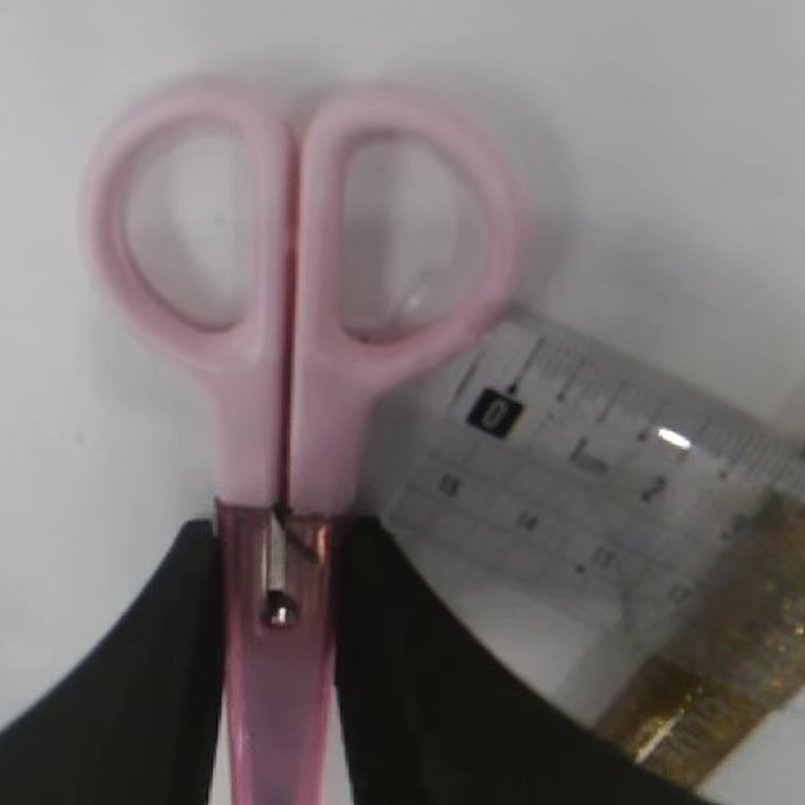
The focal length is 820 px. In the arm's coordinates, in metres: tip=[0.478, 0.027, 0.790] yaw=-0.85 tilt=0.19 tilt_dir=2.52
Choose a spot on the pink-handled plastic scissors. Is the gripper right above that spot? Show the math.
Pink-handled plastic scissors: pixel (290, 319)
Where the gripper would land: (277, 543)
Error right in the picture ~ 0.002 m
Error up in the picture ~ 0.037 m
Picture right, in the arm's axes = (cos(yaw), sin(yaw)) = (cos(-0.85), sin(-0.85)) = (0.660, -0.751)
Picture up, in the arm's axes = (-sin(yaw), cos(yaw)) = (0.751, 0.660)
Move = error right * picture right + error up * picture up = 0.002 * (0.660, -0.751) + 0.037 * (0.751, 0.660) = (0.029, 0.023) m
Goal = tip + move = (0.478, 0.027) + (0.029, 0.023) = (0.507, 0.050) m
Distance to move = sqrt(0.029**2 + 0.023**2) = 0.037 m
Lined up (within 0.02 m)? 0.037 >= 0.02, so no
